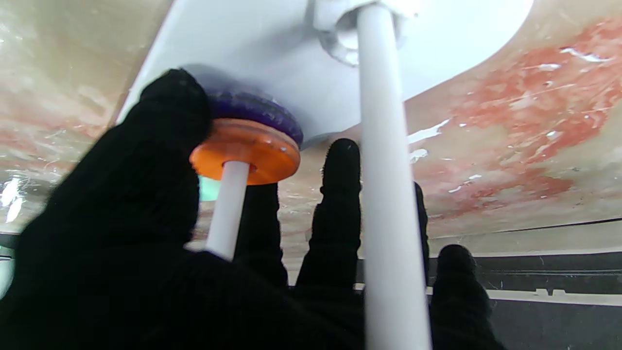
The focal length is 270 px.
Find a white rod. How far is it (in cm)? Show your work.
Location: (230, 201)
Opposite edges: (215, 206), (241, 212)
Size in pixels = √((241 - 215)² + (212 - 206)²) = 27 px
True size ≈ 1.1 cm
Depth = focal length · true size / size in pixels = 270 · 1.1 / 27 = 11.0 cm
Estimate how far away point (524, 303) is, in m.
0.362
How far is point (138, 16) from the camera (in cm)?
9.3
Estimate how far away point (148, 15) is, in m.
0.092
